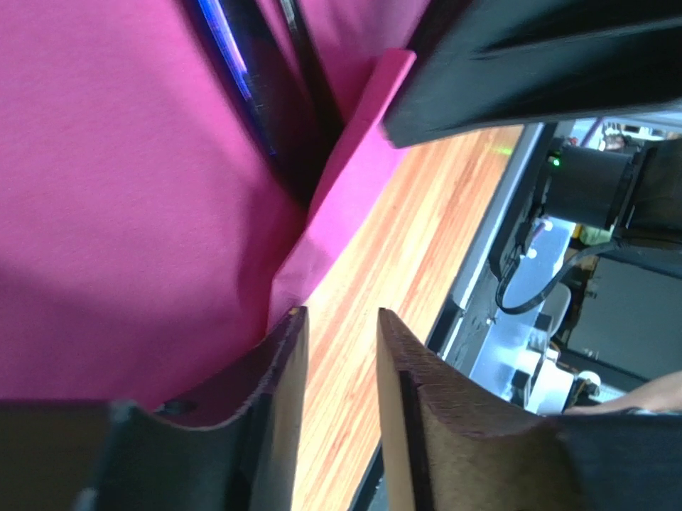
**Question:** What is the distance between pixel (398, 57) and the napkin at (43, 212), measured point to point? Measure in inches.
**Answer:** 3.8 inches

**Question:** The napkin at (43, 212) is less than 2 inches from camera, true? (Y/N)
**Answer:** N

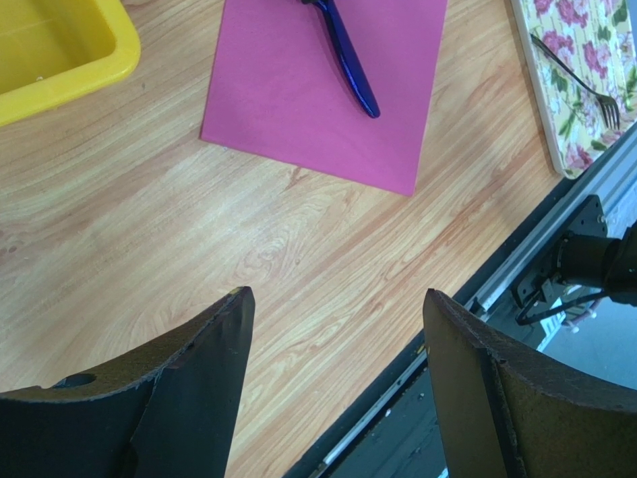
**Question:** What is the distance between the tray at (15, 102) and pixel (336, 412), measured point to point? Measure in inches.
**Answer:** 12.9 inches

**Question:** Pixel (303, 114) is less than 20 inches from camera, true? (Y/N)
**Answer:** Y

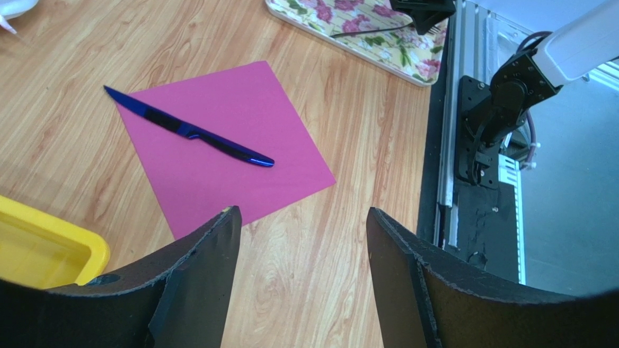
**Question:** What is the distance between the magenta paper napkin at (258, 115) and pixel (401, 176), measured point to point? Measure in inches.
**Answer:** 8.3 inches

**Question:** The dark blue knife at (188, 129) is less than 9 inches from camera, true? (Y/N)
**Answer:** N

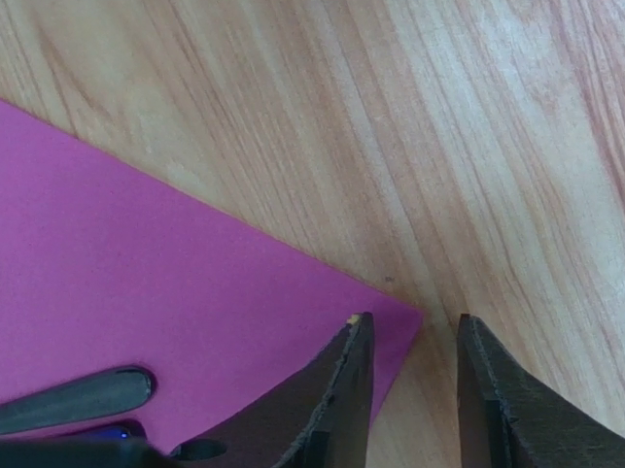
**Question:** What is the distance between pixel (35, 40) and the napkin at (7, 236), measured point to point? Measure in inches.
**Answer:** 2.0 inches

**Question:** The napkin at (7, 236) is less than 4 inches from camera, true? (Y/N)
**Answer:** N

